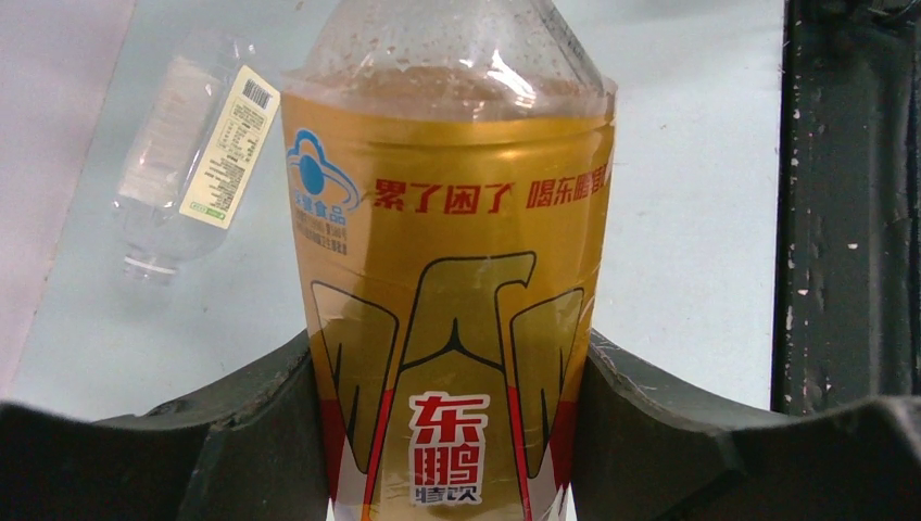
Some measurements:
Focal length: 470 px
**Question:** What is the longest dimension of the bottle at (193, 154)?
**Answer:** 8.8 in or so.

